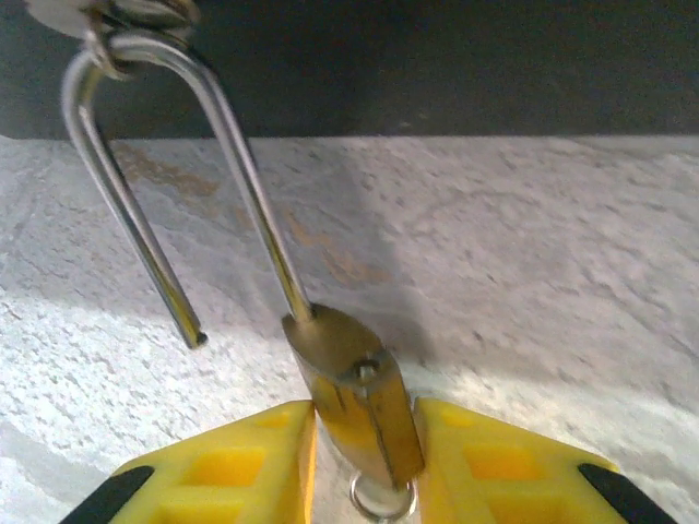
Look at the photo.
Q1. how far away is pixel x=215, y=201 from the camera in this shot
[m] Roughly is fine.
A1. 0.12 m

Q2. the depth at the padlock seen at x=350, y=370 in m? Roughly is fine.
A2. 0.08 m

Q3. How far off is the metal fitting seen at x=109, y=18 from whoever took this picture in m? Roughly is fine.
A3. 0.06 m

Q4. What's the z-distance of pixel x=162, y=34 from the camera in m? Roughly is fine.
A4. 0.06 m

